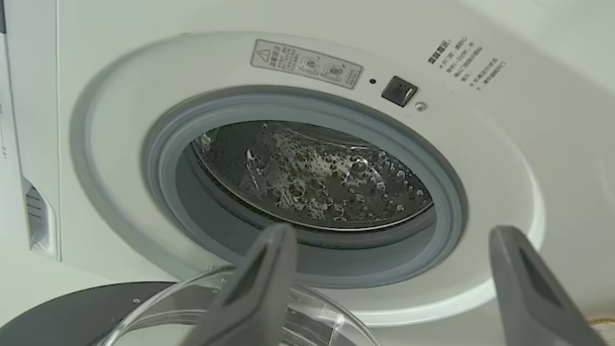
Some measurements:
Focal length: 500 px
What distance separates the surface at 469,345 from the camera (centimeters)?
66.5 cm
Is the surface at 291,105 or the surface at 27,208 the nearer one?
the surface at 291,105
What distance is the surface at 54,11 from the camera at (centimeters)?
37.6 cm
